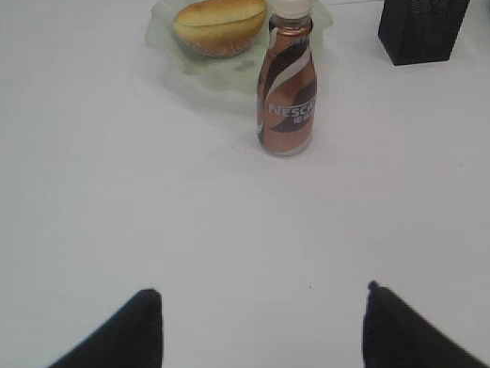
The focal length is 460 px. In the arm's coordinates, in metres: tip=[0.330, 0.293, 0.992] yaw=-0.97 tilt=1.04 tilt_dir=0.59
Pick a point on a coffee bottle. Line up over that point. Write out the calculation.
Coffee bottle: at (287, 91)
Going straight down, the gripper lands: below the image
Error right in the image ~ 0.028 m
Error up in the image ~ 0.287 m
Image right, in the arm's axes = (cos(yaw), sin(yaw)) = (cos(-0.97), sin(-0.97)) = (0.565, -0.825)
Image up, in the arm's axes = (-sin(yaw), cos(yaw)) = (0.825, 0.565)
Move = error right * image right + error up * image up = 0.028 * (0.565, -0.825) + 0.287 * (0.825, 0.565) = (0.253, 0.139) m
Goal = tip + move = (0.330, 0.293) + (0.253, 0.139) = (0.583, 0.432) m
Distance to move = sqrt(0.253**2 + 0.139**2) = 0.289 m
Lined up already (within 0.02 m)? 0.289 >= 0.02, so no
